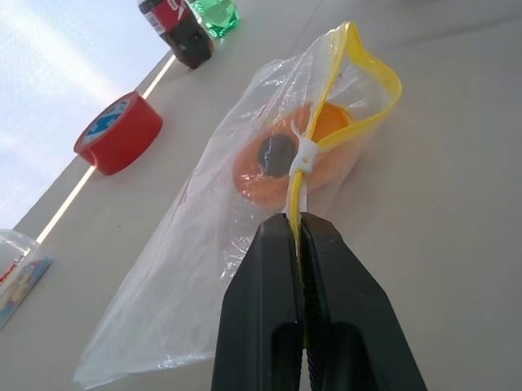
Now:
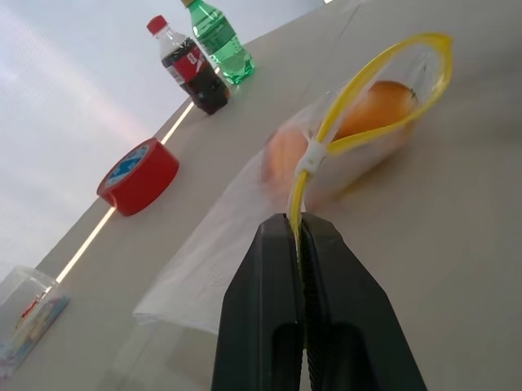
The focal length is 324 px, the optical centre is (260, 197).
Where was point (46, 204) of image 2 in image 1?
[17, 166]
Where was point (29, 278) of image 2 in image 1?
[5, 241]
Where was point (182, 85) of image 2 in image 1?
[162, 34]
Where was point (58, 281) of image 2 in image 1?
[38, 241]
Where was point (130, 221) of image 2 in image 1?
[113, 181]
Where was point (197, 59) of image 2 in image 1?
[179, 6]
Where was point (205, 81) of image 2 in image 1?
[187, 31]
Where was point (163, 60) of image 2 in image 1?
[140, 6]
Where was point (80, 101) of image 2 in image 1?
[48, 53]
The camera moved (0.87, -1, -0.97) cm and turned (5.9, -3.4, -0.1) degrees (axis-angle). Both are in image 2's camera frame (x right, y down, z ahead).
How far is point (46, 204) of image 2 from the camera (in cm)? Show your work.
In image 1: (17, 166)
Lens distortion: small
Corrected for the turn = (17, 166) rotated by (-5.9, 3.4, 0.1) degrees = (47, 200)
Disparity in y = 200 - 204 = -4 px, too small to triangulate
Depth by eye ~ 64.7 cm
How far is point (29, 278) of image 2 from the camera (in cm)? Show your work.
In image 1: (5, 241)
Lens distortion: small
Corrected for the turn = (5, 241) rotated by (-5.9, 3.4, 0.1) degrees = (30, 272)
Disparity in y = 272 - 278 = -6 px, too small to triangulate
Depth by eye ~ 37.3 cm
